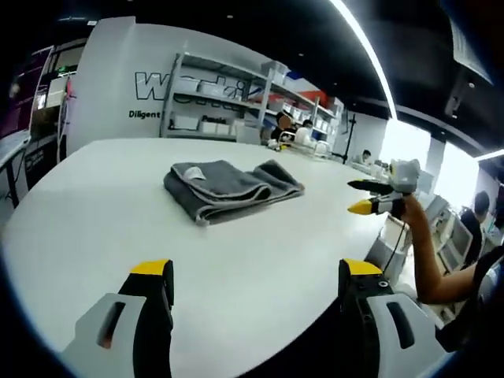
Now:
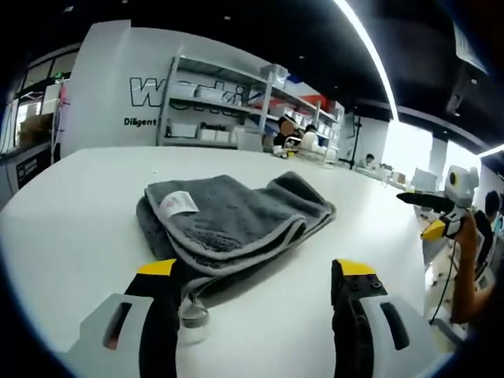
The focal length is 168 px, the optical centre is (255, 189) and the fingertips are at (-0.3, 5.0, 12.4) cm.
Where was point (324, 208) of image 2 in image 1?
[294, 186]
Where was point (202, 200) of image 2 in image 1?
[207, 173]
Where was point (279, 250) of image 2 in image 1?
[251, 200]
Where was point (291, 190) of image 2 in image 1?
[271, 173]
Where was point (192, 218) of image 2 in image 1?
[202, 181]
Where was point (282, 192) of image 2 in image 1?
[263, 174]
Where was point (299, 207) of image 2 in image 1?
[274, 184]
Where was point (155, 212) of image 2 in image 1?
[181, 177]
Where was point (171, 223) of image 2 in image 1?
[191, 181]
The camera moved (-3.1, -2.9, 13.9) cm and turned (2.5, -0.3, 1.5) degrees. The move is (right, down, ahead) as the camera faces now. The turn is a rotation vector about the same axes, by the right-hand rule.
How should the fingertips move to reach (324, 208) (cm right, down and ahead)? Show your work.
In image 1: (294, 186)
Lens distortion: too large to triangulate
Estimated depth ≈ 33.8 cm
Right of the camera ≈ 15.1 cm
Down from the camera ≈ 4.1 cm
Offset = (right, down, depth) - fingertips = (15.1, 4.1, 33.8) - (-0.3, 5.0, 12.4) = (15.4, -0.9, 21.4) cm
Would closing now pinch that exact spot? no
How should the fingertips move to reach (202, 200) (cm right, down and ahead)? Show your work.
In image 1: (207, 173)
Lens distortion: too large to triangulate
Estimated depth ≈ 19.5 cm
Right of the camera ≈ -6.3 cm
Down from the camera ≈ 1.4 cm
Offset = (right, down, depth) - fingertips = (-6.3, 1.4, 19.5) - (-0.3, 5.0, 12.4) = (-6.0, -3.6, 7.1) cm
Would closing now pinch that exact spot? no
